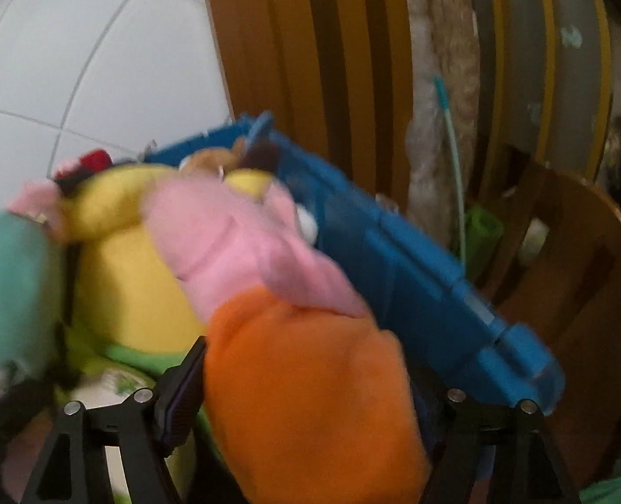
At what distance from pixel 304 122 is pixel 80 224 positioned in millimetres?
534

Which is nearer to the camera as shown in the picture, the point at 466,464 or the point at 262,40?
the point at 466,464

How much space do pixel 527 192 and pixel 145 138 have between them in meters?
1.02

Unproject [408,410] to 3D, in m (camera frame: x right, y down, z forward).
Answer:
(0.033, 0.051, 0.073)

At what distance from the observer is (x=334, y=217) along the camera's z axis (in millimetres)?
223

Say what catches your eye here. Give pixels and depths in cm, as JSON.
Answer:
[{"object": "yellow plush", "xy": [130, 284], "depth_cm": 15.2}, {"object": "orange dress", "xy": [306, 389], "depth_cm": 7.8}]

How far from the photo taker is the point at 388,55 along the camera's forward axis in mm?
543

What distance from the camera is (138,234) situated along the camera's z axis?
0.16 m

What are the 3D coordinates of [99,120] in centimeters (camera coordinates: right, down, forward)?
(-50.3, -32.8, 45.1)

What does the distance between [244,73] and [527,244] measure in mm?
917

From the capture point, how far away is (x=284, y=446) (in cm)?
6.7

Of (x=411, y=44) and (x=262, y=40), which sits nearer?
(x=262, y=40)

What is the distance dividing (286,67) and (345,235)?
18.32 inches

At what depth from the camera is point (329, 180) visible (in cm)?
22.1

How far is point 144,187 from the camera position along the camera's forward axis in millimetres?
162

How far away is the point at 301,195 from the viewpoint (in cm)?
26.8

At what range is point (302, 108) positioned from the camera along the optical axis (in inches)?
21.60

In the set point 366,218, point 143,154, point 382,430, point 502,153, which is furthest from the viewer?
point 502,153
